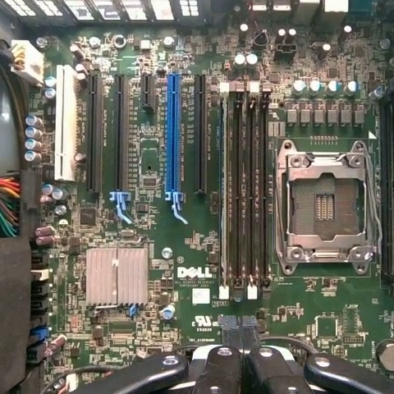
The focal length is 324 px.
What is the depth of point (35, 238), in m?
0.240
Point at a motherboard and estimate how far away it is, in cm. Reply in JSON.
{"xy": [166, 288], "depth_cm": 24.8}
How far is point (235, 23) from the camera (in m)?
0.255
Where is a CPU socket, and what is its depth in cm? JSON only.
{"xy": [327, 204], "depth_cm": 25.0}
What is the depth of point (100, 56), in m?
0.255
